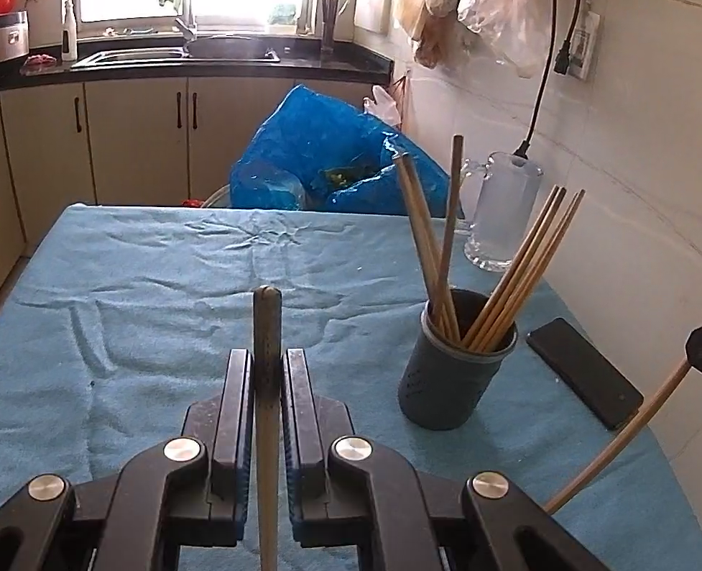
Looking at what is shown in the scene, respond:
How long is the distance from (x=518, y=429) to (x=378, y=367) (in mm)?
153

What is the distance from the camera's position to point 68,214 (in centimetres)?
54.1

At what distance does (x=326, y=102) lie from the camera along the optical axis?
82.7cm

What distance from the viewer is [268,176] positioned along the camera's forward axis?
2.686 ft

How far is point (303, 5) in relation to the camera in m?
1.74

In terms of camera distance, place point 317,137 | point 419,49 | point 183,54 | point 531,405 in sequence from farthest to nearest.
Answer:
point 183,54 → point 419,49 → point 317,137 → point 531,405

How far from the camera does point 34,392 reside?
306 millimetres

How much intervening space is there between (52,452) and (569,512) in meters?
0.43

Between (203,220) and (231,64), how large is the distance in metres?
0.97

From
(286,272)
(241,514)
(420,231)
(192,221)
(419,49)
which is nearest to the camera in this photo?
(241,514)

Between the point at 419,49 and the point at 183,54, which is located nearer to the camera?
the point at 419,49

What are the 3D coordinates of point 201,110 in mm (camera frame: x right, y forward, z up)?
(-495, 1351, 595)

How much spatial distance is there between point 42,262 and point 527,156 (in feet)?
2.75

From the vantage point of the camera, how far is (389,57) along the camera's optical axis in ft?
4.71

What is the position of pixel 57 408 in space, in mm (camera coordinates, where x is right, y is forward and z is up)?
(-240, 302, -111)

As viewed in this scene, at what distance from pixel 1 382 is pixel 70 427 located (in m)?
0.09

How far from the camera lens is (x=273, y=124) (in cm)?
78.9

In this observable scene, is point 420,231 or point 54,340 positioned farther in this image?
point 54,340

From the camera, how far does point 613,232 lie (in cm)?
59.7

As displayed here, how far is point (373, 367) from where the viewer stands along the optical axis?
1.396ft

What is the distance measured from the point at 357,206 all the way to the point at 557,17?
0.51m

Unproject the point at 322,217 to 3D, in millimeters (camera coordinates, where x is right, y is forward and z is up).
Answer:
(-42, 651, 101)

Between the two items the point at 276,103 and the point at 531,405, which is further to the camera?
the point at 276,103
